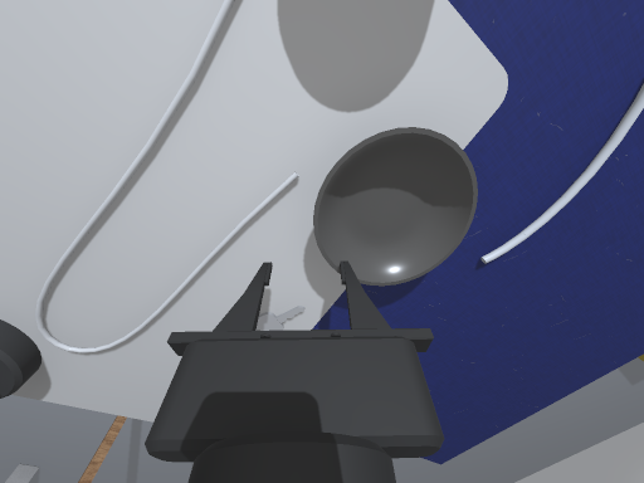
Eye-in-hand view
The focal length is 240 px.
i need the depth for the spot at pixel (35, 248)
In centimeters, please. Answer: 16.7
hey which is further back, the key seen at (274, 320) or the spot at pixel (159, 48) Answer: key seen at (274, 320)
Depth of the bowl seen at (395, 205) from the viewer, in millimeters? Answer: 176
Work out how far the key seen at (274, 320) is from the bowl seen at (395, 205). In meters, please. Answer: 0.142
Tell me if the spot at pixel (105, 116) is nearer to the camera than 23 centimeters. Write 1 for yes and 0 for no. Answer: 1
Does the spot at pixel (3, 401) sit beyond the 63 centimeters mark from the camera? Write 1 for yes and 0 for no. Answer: 1
